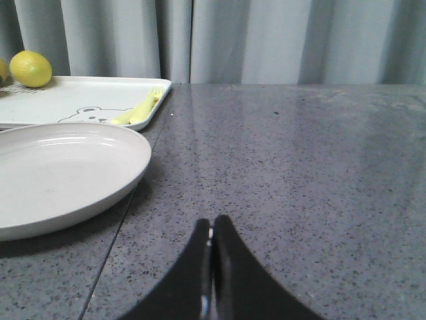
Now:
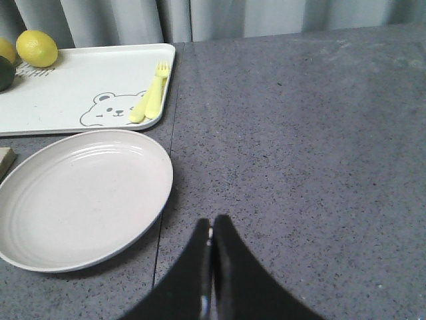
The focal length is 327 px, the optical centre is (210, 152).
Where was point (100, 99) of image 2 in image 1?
[84, 110]
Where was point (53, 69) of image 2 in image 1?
[43, 89]
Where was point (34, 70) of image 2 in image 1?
[23, 89]
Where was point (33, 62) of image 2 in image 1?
[24, 80]
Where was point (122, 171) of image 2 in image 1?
[92, 162]
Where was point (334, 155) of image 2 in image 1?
[339, 164]
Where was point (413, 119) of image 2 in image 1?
[422, 144]
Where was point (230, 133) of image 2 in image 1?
[222, 142]
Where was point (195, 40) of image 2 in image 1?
[192, 82]
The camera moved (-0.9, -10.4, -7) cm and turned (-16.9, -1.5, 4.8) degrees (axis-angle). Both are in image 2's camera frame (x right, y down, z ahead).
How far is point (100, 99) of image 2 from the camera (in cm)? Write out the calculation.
In image 1: (84, 110)
Lens distortion: small
With the camera's turn undone = (84, 110) rotated by (16.9, 1.5, -4.8) degrees = (76, 18)
Parallax in y = 18 - 99 = -81 px
Pixels from centre = 18 - 152 = -134 px
Depth = (focal length * move down - pixels from centre * move ahead) / parallax = (327 * (-10.4) - (-134) * (-7)) / (-81) = (-3400.8 - 938) / (-81) = -4338.8 / (-81) = 53.6 cm
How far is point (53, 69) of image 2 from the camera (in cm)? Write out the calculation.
In image 1: (43, 89)
Lens distortion: small
With the camera's turn undone = (43, 89) rotated by (16.9, 1.5, -4.8) degrees = (28, -3)
Parallax in y = -3 - 69 = -72 px
Pixels from centre = -3 - 152 = -155 px
Depth = (focal length * move down - pixels from centre * move ahead) / parallax = (327 * (-10.4) - (-155) * (-7)) / (-72) = (-3400.8 - 1085) / (-72) = -4485.8 / (-72) = 62.3 cm
